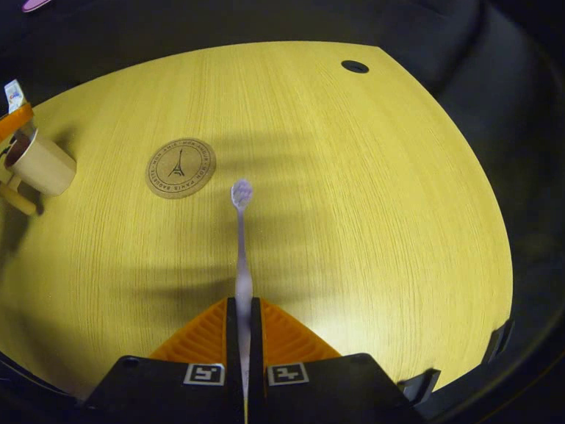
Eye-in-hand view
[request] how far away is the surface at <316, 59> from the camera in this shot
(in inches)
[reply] 15.1 in.
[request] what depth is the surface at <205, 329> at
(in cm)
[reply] 10.2 cm.
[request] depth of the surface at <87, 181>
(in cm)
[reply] 24.6 cm.
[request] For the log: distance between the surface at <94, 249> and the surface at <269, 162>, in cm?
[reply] 24.5 cm.
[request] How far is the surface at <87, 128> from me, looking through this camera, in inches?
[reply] 11.3 in.
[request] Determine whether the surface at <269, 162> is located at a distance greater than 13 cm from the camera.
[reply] Yes.
